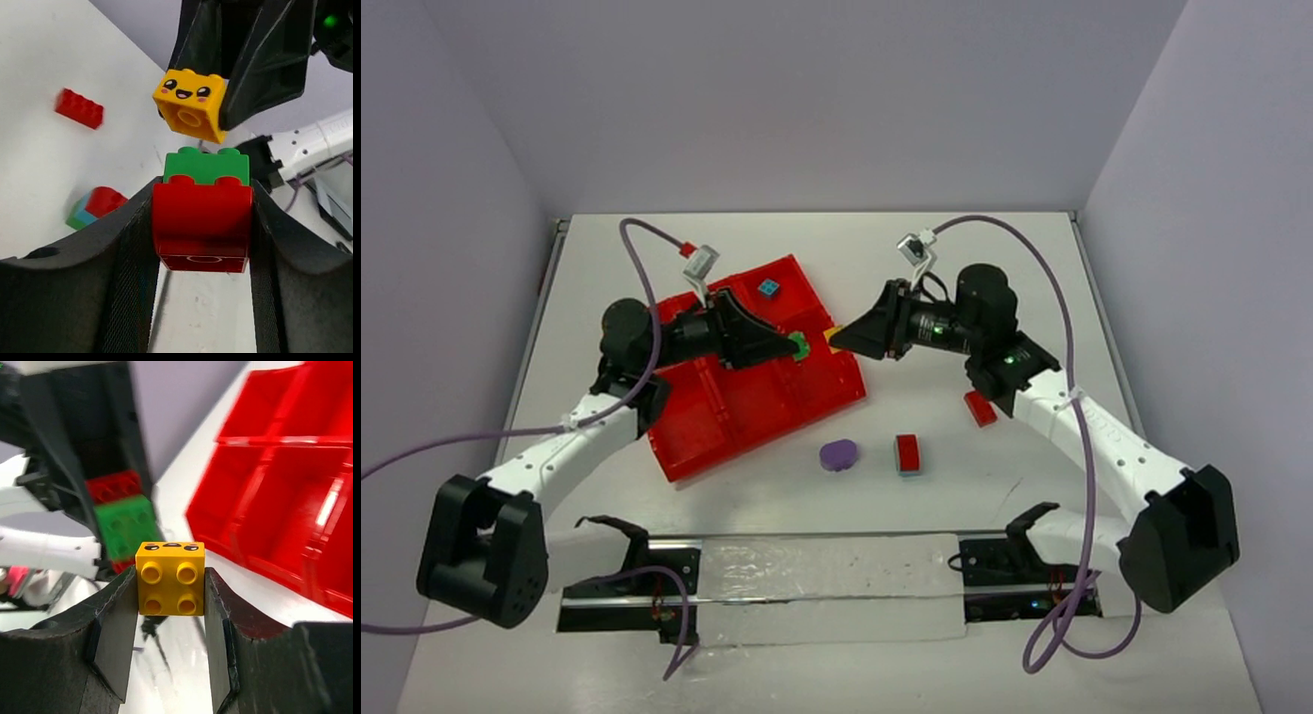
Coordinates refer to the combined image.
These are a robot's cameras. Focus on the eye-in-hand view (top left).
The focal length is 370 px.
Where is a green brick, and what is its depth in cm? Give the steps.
Pixel: (207, 165)
Edge pixels: (165, 165), (249, 167)
Span in pixels = sqrt((249 - 165)^2 + (167 - 165)^2) = 84 px
Physical span: about 3.1 cm
Depth = focal length * physical span / span in pixels = 370 * 3.1 / 84 = 13.7 cm
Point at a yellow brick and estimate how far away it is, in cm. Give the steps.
Pixel: (193, 103)
Edge pixels: (152, 95), (219, 109)
Span in pixels = sqrt((219 - 152)^2 + (109 - 95)^2) = 68 px
Physical span: about 3.4 cm
Depth = focal length * physical span / span in pixels = 370 * 3.4 / 68 = 18.5 cm
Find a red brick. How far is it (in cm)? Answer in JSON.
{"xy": [202, 218], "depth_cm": 11.5}
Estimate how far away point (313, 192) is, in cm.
101.3
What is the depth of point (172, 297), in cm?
46.4
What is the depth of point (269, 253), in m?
0.08
